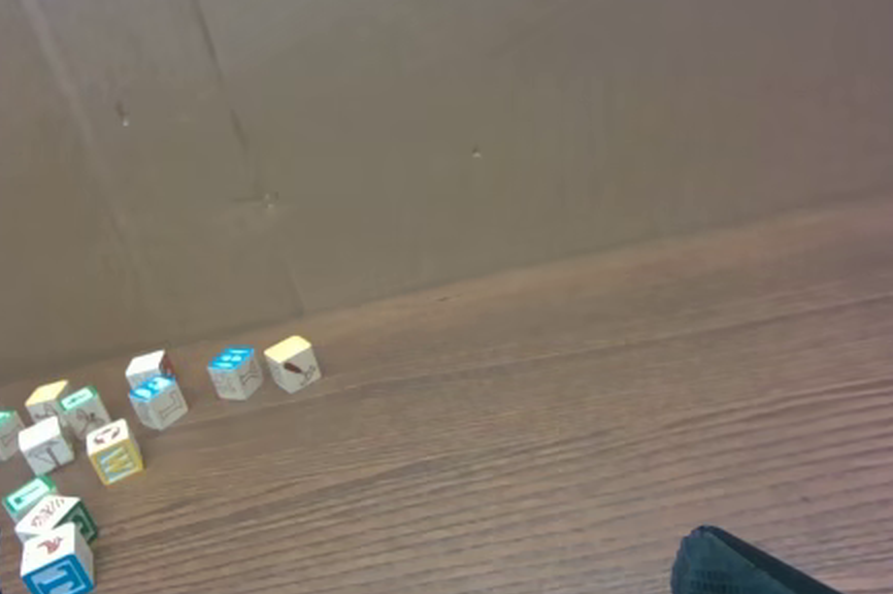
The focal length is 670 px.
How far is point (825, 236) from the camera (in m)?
0.514
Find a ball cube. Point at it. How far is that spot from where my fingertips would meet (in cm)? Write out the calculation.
Where the fingertips would meet: at (353, 558), depth ≈ 9.5 cm
Ball cube: at (234, 368), depth ≈ 52.7 cm
Forward = object depth - fingertip depth = 52.7 - 9.5 = 43.2 cm
Right of the fingertips ≈ -9.5 cm
Down from the fingertips ≈ 0.9 cm
Total distance = √(forward² + right² + down²) = √(43.2² + (-9.5)² + 0.9²) = 44.2 cm
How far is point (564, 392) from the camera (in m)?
0.428
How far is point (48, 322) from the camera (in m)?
0.705
